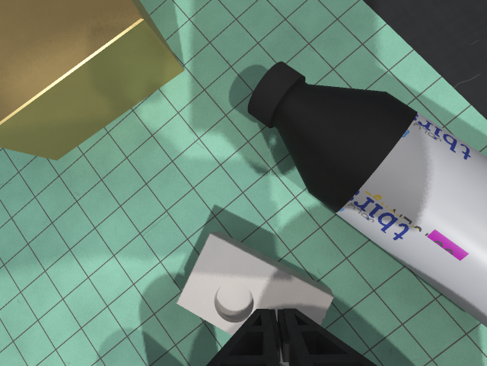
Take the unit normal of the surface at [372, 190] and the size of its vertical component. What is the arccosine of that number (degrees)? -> 30
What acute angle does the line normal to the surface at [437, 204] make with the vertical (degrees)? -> 10
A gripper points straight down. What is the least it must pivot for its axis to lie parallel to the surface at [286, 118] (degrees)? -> 45
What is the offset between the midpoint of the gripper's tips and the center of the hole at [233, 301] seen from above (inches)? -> 1
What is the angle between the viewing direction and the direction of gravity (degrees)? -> 11
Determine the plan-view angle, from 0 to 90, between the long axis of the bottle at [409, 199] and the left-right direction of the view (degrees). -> 38
